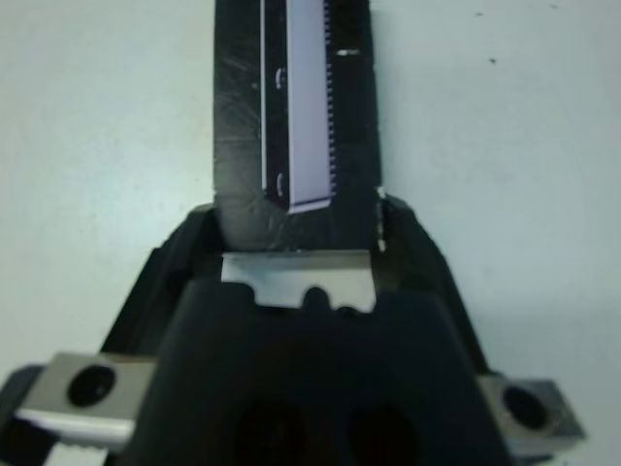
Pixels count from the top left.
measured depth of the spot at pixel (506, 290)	10.5 cm
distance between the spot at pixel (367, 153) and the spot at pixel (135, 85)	9.5 cm
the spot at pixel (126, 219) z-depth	10.7 cm
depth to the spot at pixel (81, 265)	10.6 cm
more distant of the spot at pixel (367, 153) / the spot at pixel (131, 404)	the spot at pixel (367, 153)
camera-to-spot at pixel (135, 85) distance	11.3 cm
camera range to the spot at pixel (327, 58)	9.5 cm
